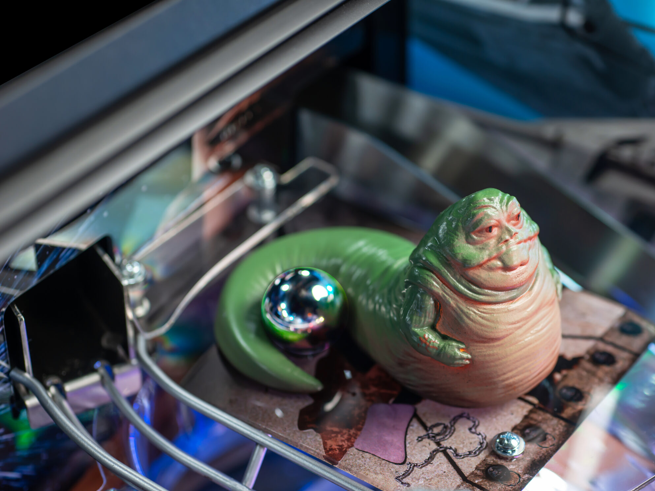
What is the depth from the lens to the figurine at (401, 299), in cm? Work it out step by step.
Edges: (226, 358), (559, 281)
Real span across the line of sight ≈ 10.3 cm
Span in the image = √((559 − 226)² + (358 − 281)²) = 342 px
Focal length ≈ 1410 px
Distance from the camera = focal length × real span / span in the image = 1410 × 10.3 / 342 = 42.5 cm
